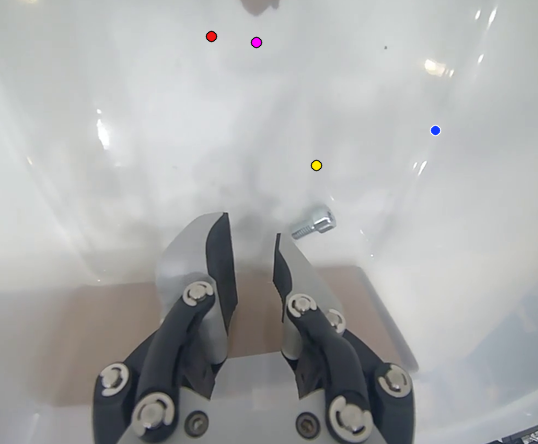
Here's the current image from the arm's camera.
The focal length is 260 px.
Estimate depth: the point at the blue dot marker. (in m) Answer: 0.125 m.
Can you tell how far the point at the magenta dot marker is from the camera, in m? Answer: 0.087 m.
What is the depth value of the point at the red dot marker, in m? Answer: 0.083 m.
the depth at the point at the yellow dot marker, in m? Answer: 0.121 m.
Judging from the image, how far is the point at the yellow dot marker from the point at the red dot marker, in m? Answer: 0.063 m.
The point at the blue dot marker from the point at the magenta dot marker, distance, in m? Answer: 0.089 m.
